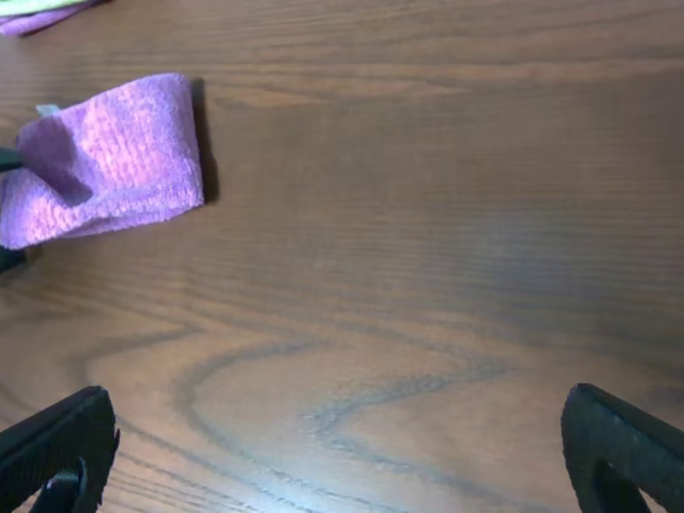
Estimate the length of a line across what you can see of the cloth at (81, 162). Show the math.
Real size ≈ 14.4 cm
Opposite edges: (4, 177), (196, 141)
Size in the image = √((196 − 4)² + (177 − 141)²) = 195 px
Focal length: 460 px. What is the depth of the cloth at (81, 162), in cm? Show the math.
Depth = focal length × real size ÷ size in the image = 460 × 14.4 ÷ 195 = 34.0 cm
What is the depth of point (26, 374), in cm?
34.8
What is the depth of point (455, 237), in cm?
27.7
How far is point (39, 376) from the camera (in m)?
0.34
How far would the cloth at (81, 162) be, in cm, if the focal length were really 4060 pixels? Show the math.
Depth = focal length × real size ÷ size in the image = 4060 × 14.4 ÷ 195 = 299.8 cm
